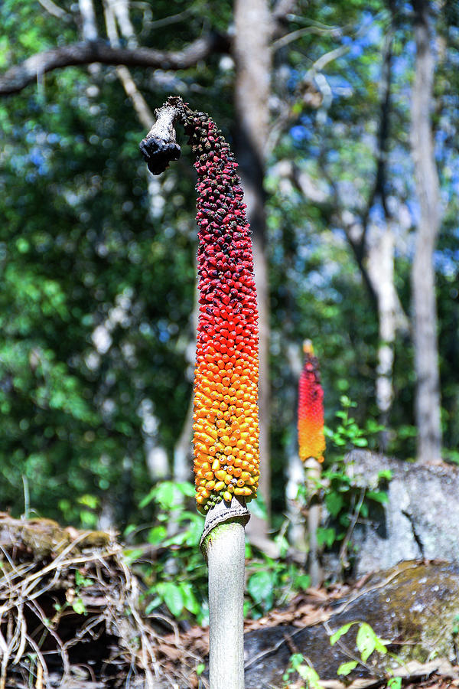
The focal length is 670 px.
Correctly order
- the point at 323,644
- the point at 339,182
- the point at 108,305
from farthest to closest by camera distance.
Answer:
the point at 339,182 > the point at 108,305 > the point at 323,644

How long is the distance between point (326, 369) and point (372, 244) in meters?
4.00

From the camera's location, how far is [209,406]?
7.48ft

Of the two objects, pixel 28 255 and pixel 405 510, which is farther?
pixel 28 255

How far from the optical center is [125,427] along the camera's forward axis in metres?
12.5

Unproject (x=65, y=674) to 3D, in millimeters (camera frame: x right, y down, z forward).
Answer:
(-795, 1595, 3250)

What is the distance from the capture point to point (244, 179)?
297 inches

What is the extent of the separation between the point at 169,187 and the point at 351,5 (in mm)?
5429

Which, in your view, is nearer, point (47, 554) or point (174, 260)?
point (47, 554)

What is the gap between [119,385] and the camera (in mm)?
13414

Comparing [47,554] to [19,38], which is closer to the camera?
[47,554]

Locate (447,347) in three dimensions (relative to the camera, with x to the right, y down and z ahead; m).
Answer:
(4.53, 0.07, 13.91)

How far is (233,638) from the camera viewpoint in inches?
89.1

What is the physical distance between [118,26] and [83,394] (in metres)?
7.09

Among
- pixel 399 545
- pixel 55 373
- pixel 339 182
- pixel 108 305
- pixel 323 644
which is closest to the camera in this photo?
pixel 323 644

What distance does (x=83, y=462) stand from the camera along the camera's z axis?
38.2ft

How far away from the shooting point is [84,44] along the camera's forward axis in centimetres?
799

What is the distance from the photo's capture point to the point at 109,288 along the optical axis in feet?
40.7

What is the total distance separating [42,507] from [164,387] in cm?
361

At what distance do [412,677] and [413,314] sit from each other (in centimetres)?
417

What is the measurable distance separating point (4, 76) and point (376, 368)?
7.37m

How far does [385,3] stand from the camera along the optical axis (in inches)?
504

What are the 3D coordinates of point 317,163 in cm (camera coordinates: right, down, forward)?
(210, -433, 1606)
